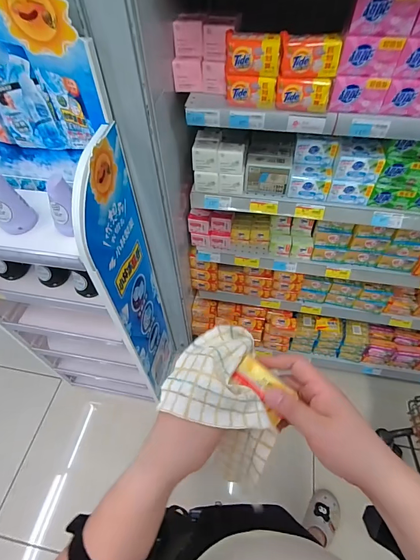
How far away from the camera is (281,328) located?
131.9 cm

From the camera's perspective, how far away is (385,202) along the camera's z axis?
859mm

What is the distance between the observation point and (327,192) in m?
0.863

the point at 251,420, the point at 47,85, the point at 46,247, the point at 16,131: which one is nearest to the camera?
the point at 251,420

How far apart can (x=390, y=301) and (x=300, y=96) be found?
0.868 meters

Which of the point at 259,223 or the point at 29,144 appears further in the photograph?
the point at 259,223

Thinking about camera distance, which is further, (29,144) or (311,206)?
(311,206)

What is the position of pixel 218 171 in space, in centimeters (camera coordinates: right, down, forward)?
(2.3, -30.0, 86.6)

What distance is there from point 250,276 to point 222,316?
28.0 centimetres

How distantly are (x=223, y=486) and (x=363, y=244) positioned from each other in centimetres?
129.0

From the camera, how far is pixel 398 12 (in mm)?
565

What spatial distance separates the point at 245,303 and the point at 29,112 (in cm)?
99.5

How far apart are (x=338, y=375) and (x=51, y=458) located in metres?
1.357

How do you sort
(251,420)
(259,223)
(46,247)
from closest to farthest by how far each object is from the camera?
(251,420)
(46,247)
(259,223)

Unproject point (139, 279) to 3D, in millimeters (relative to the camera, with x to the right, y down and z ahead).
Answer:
(-205, -2, 911)

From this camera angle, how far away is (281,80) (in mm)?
664

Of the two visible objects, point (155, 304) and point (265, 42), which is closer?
point (265, 42)

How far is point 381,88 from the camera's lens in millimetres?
646

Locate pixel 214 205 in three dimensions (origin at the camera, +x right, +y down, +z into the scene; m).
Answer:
(0.015, -0.221, 0.933)

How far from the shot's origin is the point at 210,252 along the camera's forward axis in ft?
3.655

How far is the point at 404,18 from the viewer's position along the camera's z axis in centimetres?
57.0

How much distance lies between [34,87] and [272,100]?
48.1 centimetres

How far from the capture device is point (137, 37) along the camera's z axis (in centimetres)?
54.0
